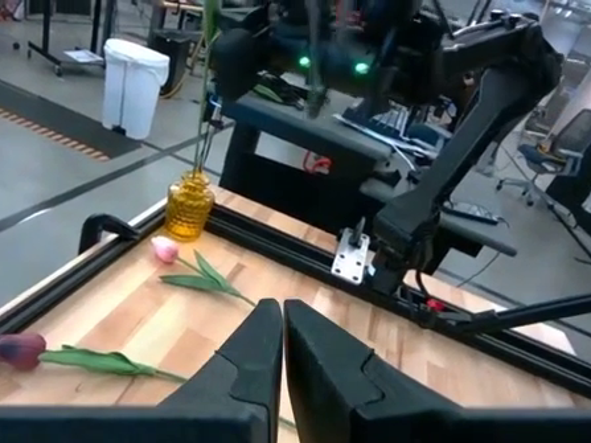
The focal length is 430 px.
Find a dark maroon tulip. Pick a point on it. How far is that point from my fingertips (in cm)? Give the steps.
Where the fingertips would meet: pixel (284, 316), depth ≈ 11.0 cm
Dark maroon tulip: pixel (19, 348), depth ≈ 39.5 cm
Forward = object depth - fingertip depth = 39.5 - 11.0 = 28.5 cm
Right of the fingertips ≈ -21.9 cm
Down from the fingertips ≈ 8.0 cm
Straight-line distance = sqrt(forward^2 + right^2 + down^2) = sqrt(28.5^2 + (-21.9)^2 + 8.0^2) = 36.8 cm
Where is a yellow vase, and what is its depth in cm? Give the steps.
Position in the image: (189, 193)
Edge pixels: (186, 240), (194, 172)
Size in pixels = sqrt((194 - 186)^2 + (240 - 172)^2) = 68 px
Real size ≈ 10.9 cm
Depth = focal length * real size / size in pixels = 430 * 10.9 / 68 = 68.9 cm
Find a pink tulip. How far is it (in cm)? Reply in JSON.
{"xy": [165, 249], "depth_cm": 60.7}
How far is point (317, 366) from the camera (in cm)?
7.3
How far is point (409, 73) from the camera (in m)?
0.416
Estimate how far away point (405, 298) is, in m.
0.693
